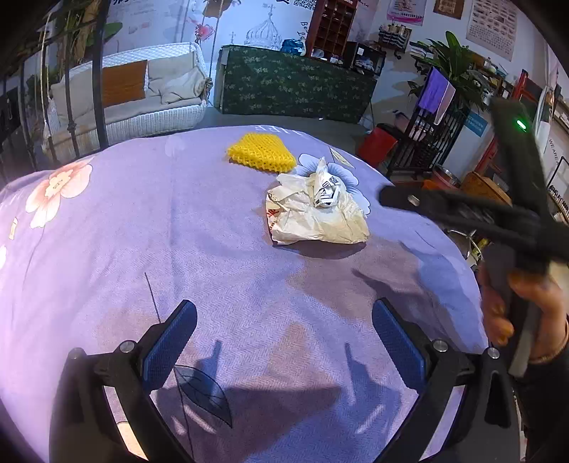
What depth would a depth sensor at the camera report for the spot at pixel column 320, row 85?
Looks like 1.98 metres.

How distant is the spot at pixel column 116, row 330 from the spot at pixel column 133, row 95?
That's roughly 1.66 metres.

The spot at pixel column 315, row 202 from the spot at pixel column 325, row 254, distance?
That's roughly 0.06 metres.

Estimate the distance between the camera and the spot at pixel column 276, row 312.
0.18 metres or so.

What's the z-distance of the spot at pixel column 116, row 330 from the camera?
0.13 metres or so.

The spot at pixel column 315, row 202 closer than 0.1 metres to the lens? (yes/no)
no

